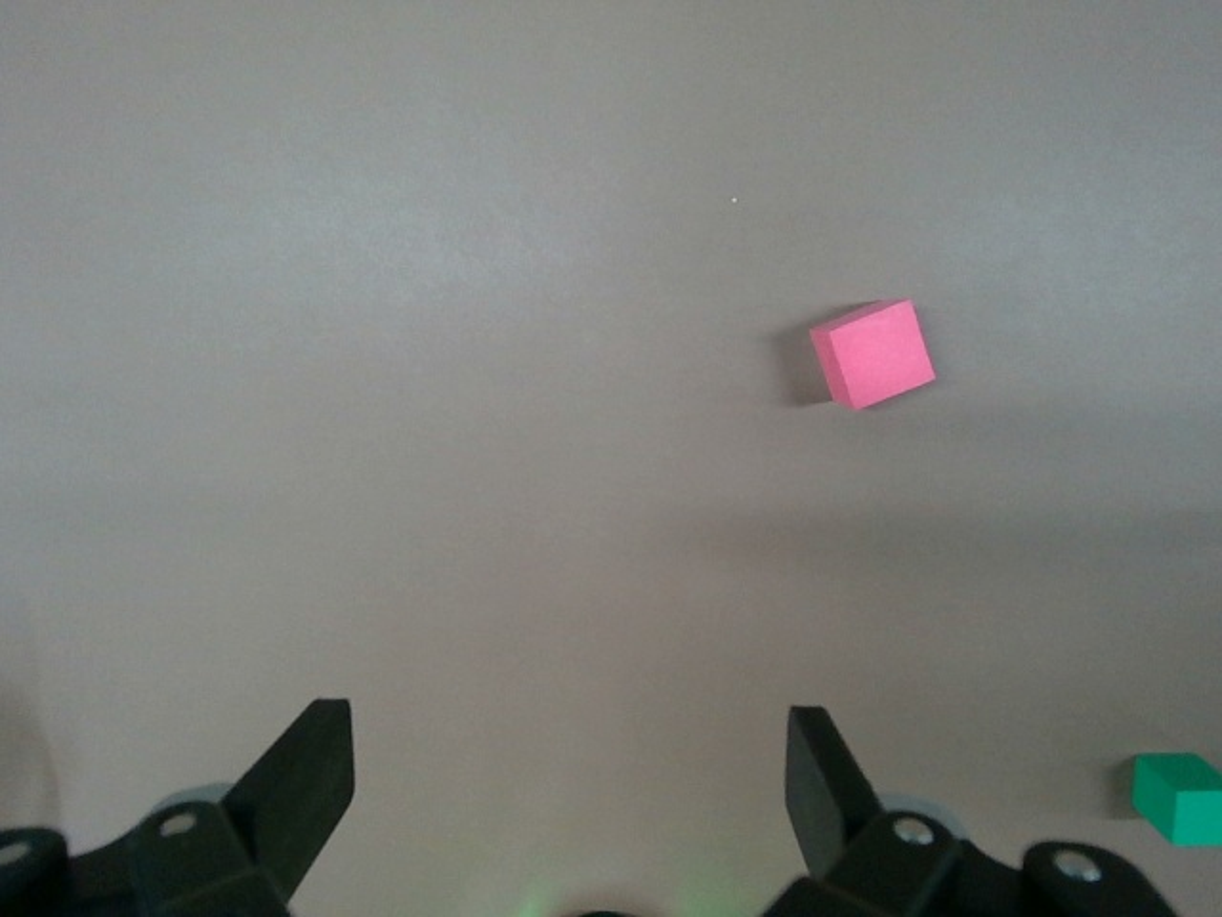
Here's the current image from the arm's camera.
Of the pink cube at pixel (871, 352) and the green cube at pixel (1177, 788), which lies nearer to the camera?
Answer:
the pink cube
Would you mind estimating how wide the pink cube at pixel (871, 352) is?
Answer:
2.7 inches
